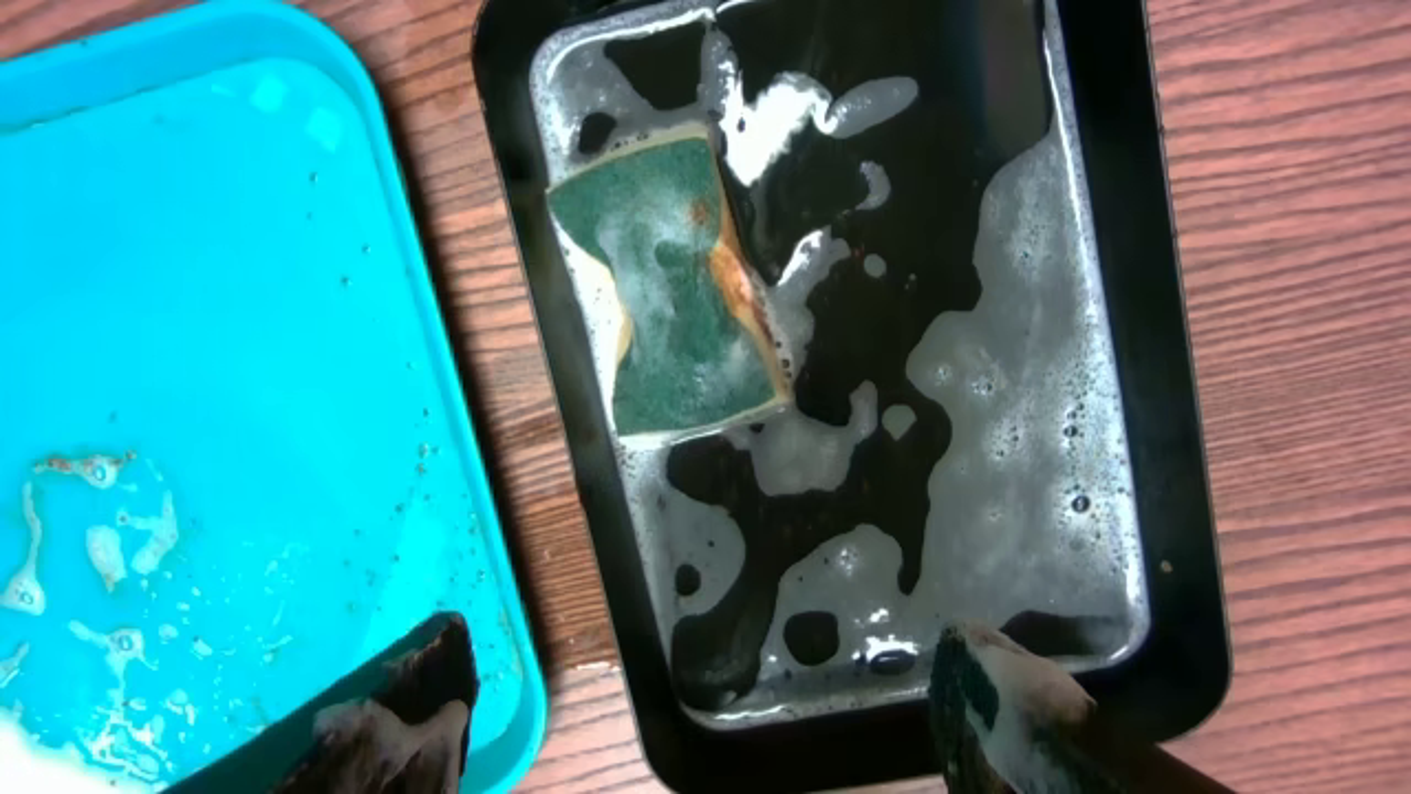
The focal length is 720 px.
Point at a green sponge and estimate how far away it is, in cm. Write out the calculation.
Pixel: (640, 208)
Edge pixels: (625, 148), (710, 429)
Apparent size = sqrt((710 - 625)^2 + (429 - 148)^2) = 294 px
True size ≈ 9.0 cm
Distance from the camera = focal length * true size / apparent size = 720 * 9.0 / 294 = 22.0 cm
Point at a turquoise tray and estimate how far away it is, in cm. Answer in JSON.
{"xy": [248, 508], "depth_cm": 27.4}
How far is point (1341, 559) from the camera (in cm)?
24.7
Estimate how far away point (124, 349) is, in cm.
26.9
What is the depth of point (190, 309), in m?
0.265
